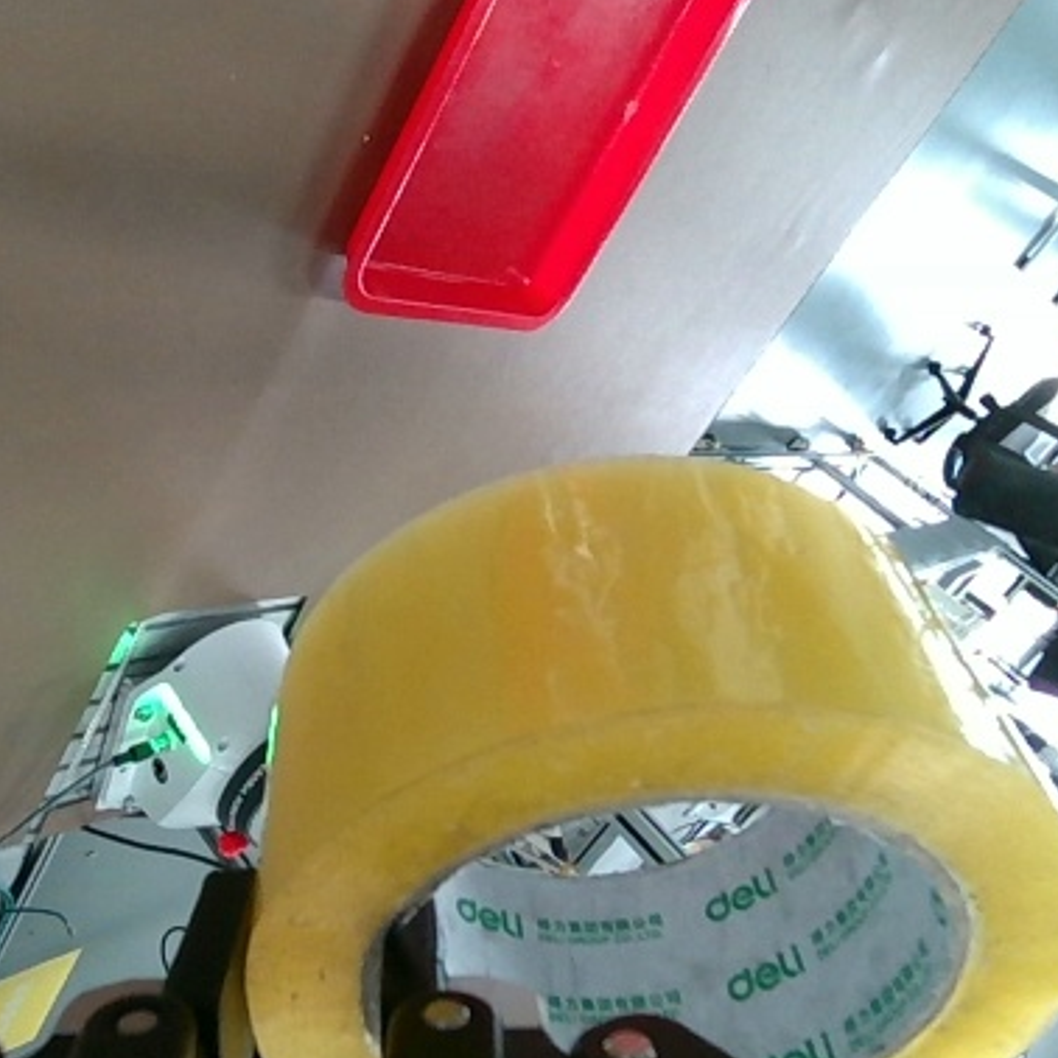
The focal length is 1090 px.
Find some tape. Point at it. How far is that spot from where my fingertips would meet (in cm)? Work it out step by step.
Where the fingertips would meet: at (321, 931), depth ≈ 16.4 cm
Tape: at (583, 642), depth ≈ 12.1 cm
Forward = object depth − fingertip depth = 12.1 − 16.4 = -4.3 cm
Right of the fingertips ≈ 3.2 cm
Down from the fingertips ≈ -4.9 cm
Straight-line distance = √(forward² + right² + down²) = √((-4.3)² + 3.2² + (-4.9)²) = 7.3 cm
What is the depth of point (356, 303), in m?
0.740
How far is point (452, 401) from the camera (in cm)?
95.6
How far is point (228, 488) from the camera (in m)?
0.825
